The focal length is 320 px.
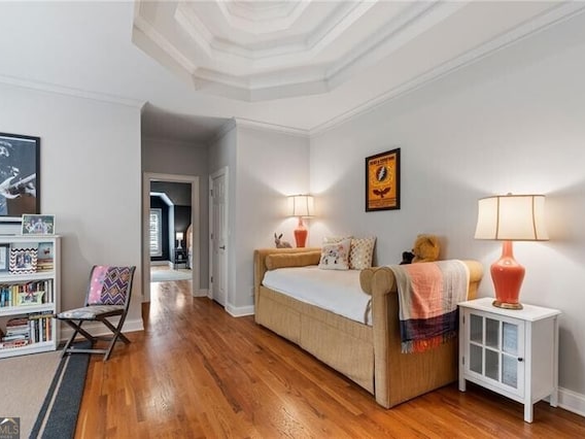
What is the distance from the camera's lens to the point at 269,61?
10.3 feet

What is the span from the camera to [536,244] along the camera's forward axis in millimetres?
2212

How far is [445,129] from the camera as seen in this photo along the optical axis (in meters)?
2.82

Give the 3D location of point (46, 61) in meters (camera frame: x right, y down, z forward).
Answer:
(-2.07, -1.33, 2.61)

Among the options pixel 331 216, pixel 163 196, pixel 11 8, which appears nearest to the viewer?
pixel 11 8

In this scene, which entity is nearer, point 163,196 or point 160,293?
point 160,293

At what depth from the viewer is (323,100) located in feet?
11.5

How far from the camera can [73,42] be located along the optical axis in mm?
2352

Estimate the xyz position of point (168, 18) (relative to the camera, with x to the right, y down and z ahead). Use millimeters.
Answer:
(-947, -1534, 2379)

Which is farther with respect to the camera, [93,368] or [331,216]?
[331,216]

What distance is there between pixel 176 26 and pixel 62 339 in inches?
123

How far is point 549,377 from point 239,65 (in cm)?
351

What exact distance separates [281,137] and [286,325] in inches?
101

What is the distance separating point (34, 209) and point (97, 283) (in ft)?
3.02

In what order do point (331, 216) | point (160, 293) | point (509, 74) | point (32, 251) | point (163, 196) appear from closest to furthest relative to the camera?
point (509, 74) < point (32, 251) < point (331, 216) < point (160, 293) < point (163, 196)

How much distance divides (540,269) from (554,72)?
1317 millimetres

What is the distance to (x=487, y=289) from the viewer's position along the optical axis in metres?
2.48

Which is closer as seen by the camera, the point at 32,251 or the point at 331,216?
the point at 32,251

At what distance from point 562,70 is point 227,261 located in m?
3.84

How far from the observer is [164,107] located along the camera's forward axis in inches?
145

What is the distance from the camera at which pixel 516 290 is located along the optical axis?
6.84 ft

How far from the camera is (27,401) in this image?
2020 mm

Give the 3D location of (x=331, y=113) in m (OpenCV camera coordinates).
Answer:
(0.48, -1.31, 3.92)
